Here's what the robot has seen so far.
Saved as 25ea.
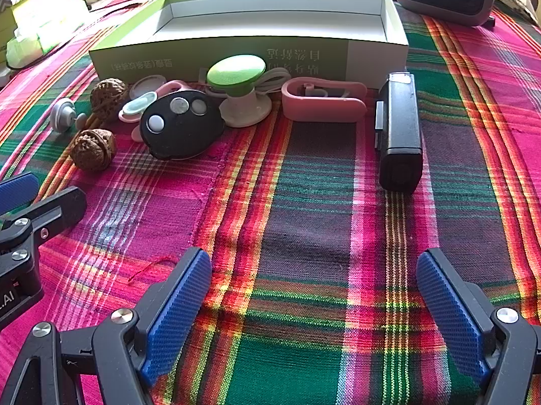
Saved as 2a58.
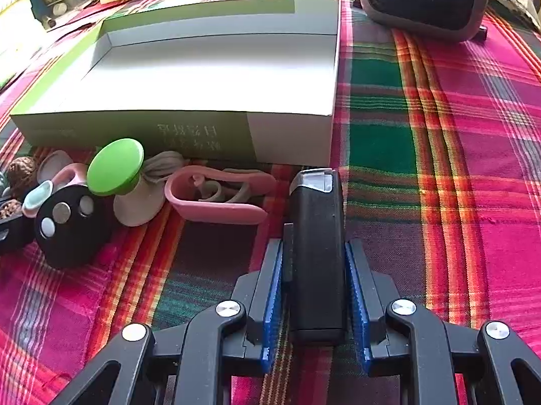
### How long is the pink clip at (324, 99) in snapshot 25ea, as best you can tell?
In the real world, the longest dimension of the pink clip at (324, 99) in snapshot 25ea is about 45mm.

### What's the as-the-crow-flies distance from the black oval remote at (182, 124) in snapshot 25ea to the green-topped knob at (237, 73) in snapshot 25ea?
The actual distance between the black oval remote at (182, 124) in snapshot 25ea and the green-topped knob at (237, 73) in snapshot 25ea is close to 40mm.

